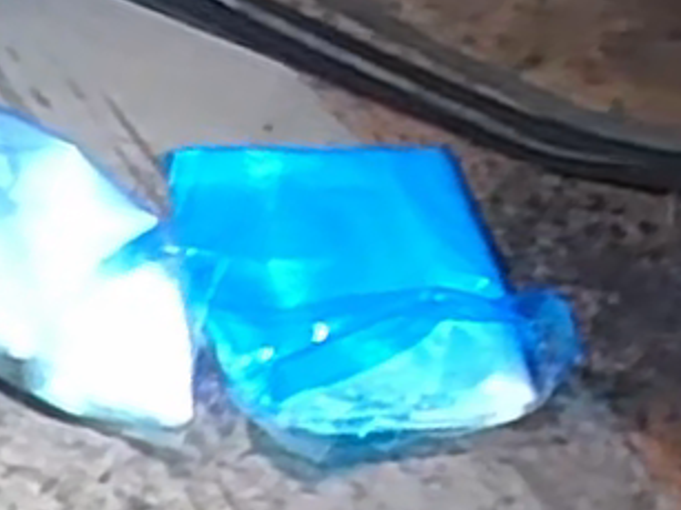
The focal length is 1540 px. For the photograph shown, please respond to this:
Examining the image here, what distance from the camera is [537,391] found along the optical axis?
101.0cm

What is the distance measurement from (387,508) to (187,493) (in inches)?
4.89

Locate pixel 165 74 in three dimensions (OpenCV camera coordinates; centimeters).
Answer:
(-15.0, -15.5, 131.9)

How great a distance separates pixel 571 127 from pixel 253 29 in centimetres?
31.6

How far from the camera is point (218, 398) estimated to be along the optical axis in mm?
1013

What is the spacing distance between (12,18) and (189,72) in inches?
7.74

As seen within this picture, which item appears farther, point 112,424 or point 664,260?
point 664,260

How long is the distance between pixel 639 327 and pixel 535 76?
0.347 meters

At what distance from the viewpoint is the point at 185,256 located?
1030 millimetres

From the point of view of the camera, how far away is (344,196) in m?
1.197

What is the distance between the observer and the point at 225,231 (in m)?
1.138

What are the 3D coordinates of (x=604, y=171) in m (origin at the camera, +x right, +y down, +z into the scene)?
(0.211, -0.067, 1.267)

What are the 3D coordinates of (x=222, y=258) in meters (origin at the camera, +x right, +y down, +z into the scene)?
(-0.082, 0.002, 1.076)

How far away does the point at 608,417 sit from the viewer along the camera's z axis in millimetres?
1034

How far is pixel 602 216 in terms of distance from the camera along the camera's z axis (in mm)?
1236

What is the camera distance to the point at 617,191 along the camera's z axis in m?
1.250

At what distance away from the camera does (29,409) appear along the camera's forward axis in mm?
999

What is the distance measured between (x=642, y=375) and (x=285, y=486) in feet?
0.885

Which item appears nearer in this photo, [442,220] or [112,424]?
[112,424]

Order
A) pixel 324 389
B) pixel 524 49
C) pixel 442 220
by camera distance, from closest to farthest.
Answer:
pixel 324 389
pixel 442 220
pixel 524 49

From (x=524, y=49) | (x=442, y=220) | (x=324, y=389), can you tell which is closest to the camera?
(x=324, y=389)

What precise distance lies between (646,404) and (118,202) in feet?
1.299
